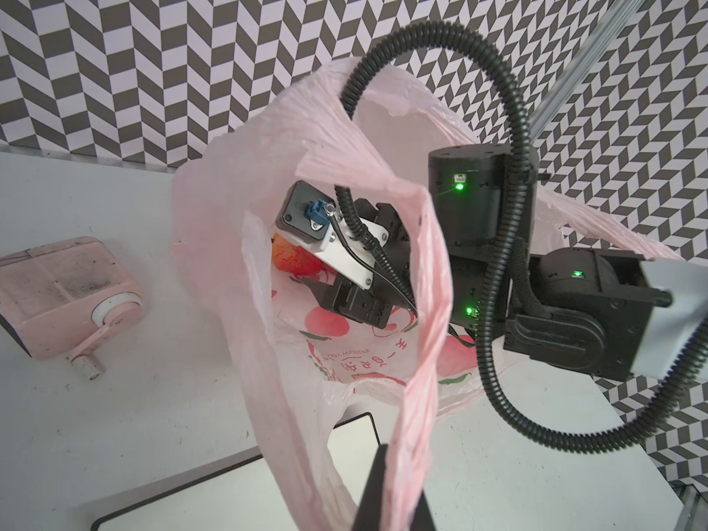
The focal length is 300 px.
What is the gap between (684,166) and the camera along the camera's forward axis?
489 mm

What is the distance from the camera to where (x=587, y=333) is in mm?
162

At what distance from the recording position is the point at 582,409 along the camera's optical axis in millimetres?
485

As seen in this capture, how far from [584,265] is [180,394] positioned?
0.349 metres

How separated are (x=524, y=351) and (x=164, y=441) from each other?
11.61 inches

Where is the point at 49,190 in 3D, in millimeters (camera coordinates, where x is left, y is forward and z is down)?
(325, 358, -74)

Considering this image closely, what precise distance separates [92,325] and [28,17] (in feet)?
0.928

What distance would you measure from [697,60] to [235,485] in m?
0.879

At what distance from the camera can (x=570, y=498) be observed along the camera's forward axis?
362 millimetres

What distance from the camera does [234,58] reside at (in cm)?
40.5

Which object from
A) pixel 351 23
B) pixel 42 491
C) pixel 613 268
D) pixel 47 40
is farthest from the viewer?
pixel 351 23

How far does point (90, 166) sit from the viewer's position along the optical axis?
39.4 centimetres

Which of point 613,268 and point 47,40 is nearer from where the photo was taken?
point 613,268

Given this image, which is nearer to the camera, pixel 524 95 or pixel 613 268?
pixel 613 268

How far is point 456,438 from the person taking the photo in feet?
1.175

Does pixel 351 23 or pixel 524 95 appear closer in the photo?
pixel 351 23

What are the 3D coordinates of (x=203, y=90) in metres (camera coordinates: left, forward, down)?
(0.190, 0.417, -0.209)

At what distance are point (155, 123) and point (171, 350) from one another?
0.942ft

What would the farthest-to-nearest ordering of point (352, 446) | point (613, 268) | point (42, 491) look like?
1. point (352, 446)
2. point (42, 491)
3. point (613, 268)

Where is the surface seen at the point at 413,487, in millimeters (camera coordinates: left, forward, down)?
(-14, 66, 49)

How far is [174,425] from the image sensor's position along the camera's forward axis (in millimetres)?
266

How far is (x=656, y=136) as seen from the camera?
1.704 feet

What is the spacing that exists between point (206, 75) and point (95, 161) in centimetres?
18.0
